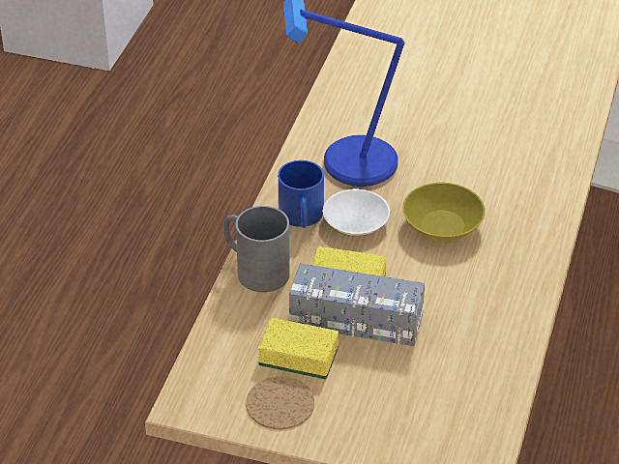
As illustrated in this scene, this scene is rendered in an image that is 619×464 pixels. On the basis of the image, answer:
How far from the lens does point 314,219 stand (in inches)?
102.78

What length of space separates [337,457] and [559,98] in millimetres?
925

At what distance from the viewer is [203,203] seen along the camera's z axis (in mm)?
4031

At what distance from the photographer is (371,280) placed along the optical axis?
7.935 feet

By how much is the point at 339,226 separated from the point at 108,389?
3.742 feet

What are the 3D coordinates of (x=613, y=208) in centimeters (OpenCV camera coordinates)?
(76.3, -5.9, 401.6)

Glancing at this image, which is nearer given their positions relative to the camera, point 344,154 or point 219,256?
point 344,154

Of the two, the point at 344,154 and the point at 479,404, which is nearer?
the point at 479,404

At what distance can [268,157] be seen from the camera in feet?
13.67

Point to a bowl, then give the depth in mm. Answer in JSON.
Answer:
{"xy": [443, 211], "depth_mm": 2633}

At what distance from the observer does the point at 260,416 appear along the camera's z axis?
2.30 m

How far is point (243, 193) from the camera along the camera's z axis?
159.77 inches

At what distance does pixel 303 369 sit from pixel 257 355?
0.08 metres

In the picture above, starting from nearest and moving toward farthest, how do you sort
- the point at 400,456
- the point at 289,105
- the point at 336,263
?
the point at 400,456 < the point at 336,263 < the point at 289,105

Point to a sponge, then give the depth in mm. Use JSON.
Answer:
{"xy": [298, 348], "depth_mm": 2356}

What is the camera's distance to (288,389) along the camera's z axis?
2.34 metres

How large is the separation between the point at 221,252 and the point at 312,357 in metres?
1.57

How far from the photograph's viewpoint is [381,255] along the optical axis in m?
2.50

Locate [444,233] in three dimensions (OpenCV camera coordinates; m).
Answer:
(0.219, 0.002, 2.593)
